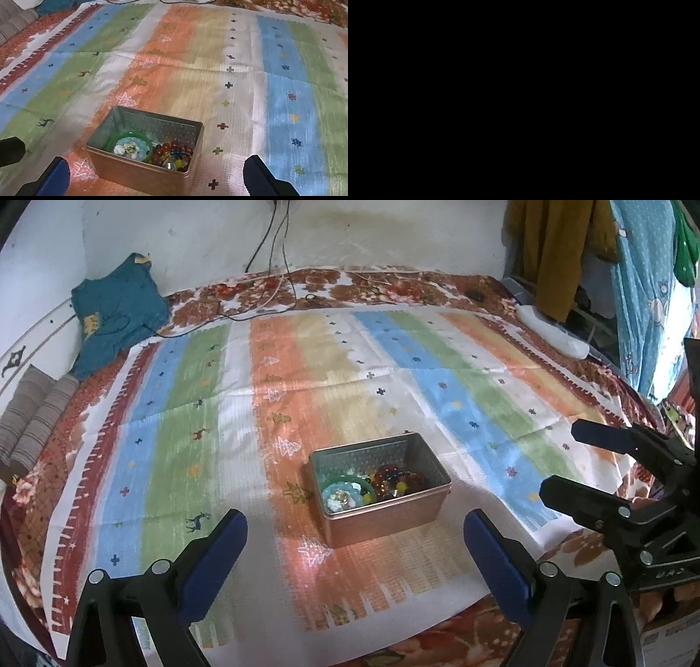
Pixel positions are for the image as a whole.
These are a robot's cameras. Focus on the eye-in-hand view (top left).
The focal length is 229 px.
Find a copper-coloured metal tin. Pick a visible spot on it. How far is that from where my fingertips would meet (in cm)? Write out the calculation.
Where the fingertips would meet: pixel (162, 162), depth ≈ 12.9 cm
Copper-coloured metal tin: pixel (142, 177), depth ≈ 27.4 cm
Ahead = object depth − fingertip depth = 27.4 − 12.9 = 14.5 cm
Right of the fingertips ≈ -2.3 cm
Down from the fingertips ≈ 6.1 cm
Straight-line distance = √(ahead² + right² + down²) = √(14.5² + (-2.3)² + 6.1²) = 15.9 cm
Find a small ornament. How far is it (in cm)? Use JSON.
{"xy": [132, 146], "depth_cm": 36.1}
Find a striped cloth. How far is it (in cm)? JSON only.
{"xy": [272, 86], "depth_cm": 44.1}
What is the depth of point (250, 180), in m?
0.104
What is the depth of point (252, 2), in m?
0.821
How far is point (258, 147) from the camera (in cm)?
33.5
